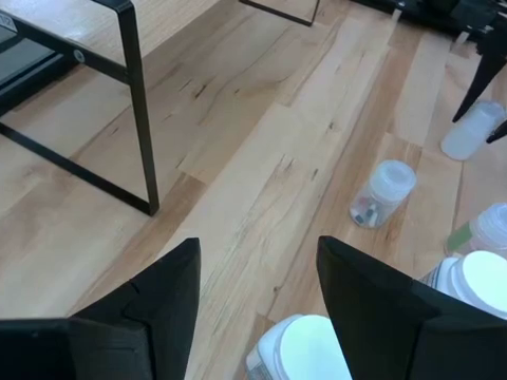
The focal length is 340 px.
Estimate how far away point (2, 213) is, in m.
0.29
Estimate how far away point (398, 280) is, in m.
0.07
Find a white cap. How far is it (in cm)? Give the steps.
Location: (394, 177)
Opposite edges: (376, 197), (407, 166)
Size in pixels = √((407 - 376)² + (197 - 166)²) = 44 px
Physical size ≈ 3.7 cm
Depth = focal length × physical size / size in pixels = 340 × 3.7 / 44 = 28.6 cm
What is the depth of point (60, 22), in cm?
20.3
